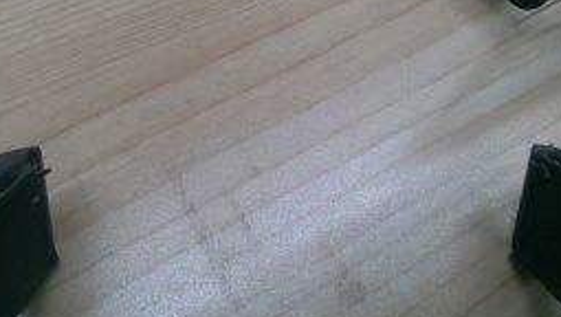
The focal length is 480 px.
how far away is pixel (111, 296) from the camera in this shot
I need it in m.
0.092 m
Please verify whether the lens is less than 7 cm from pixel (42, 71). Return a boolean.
false
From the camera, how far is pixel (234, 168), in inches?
4.1 in
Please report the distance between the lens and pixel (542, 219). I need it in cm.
8.6 cm
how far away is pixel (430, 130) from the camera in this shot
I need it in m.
0.113 m
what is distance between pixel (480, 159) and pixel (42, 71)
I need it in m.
0.105 m
